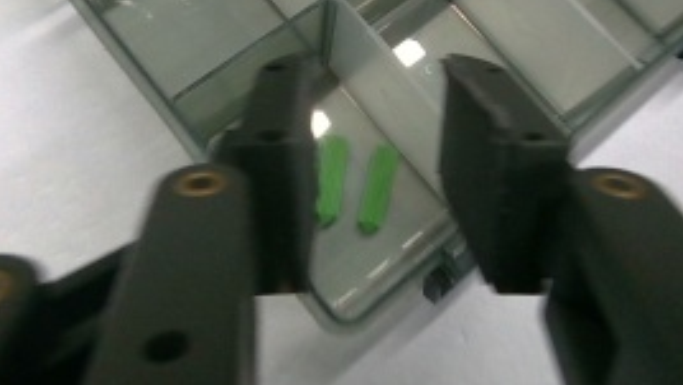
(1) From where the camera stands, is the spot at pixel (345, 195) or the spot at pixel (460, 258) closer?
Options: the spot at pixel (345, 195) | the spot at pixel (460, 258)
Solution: the spot at pixel (460, 258)
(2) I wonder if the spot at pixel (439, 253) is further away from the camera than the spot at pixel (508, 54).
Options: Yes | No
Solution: No
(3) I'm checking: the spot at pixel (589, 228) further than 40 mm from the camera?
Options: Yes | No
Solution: Yes
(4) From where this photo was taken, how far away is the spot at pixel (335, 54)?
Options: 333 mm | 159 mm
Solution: 159 mm
